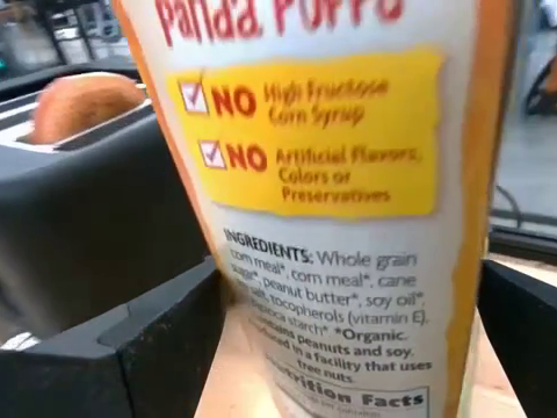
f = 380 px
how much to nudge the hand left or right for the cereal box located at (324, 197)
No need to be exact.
left: 1 cm
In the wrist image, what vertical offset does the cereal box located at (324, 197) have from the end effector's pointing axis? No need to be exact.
up: 4 cm
